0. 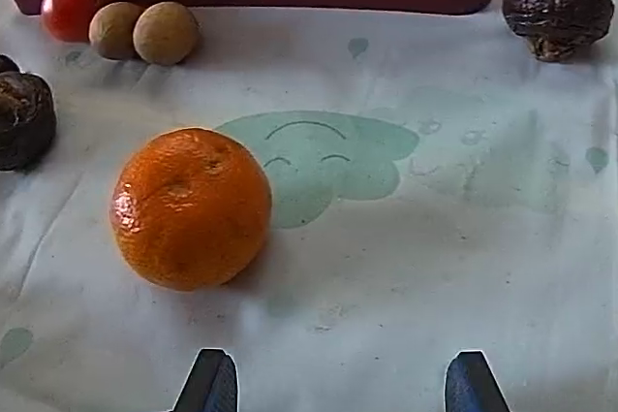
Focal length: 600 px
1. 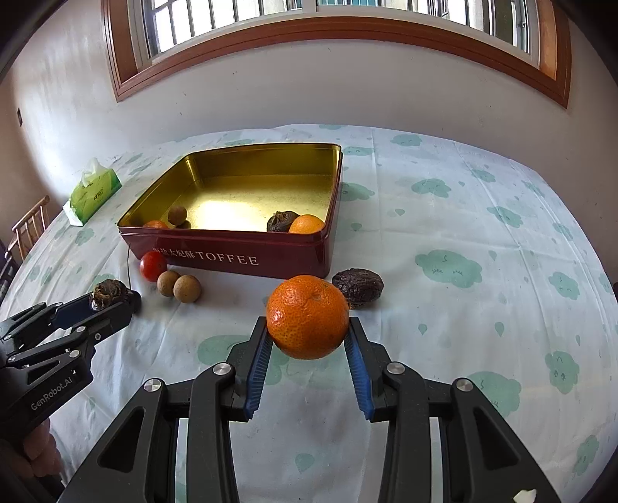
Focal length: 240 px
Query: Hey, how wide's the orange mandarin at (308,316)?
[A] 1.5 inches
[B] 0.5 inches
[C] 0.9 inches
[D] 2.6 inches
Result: [A] 1.5 inches
